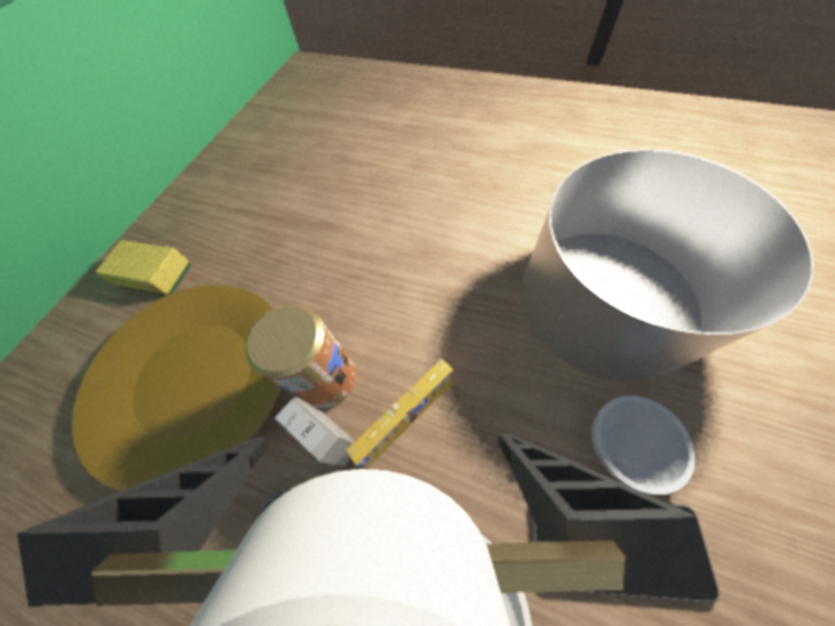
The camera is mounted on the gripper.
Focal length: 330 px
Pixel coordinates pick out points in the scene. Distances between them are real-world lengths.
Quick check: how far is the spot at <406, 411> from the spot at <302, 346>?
0.112 metres.
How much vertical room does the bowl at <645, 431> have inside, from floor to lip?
0.026 metres.
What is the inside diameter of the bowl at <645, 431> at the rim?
0.074 metres.
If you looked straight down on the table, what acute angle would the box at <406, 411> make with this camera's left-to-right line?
44 degrees.
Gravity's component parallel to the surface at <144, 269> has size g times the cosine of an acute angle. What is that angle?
90 degrees.
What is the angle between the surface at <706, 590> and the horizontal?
0 degrees.
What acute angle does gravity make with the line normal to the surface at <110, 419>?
19 degrees.
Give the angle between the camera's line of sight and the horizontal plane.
62 degrees.
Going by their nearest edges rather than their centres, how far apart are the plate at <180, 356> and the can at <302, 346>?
0.009 metres.
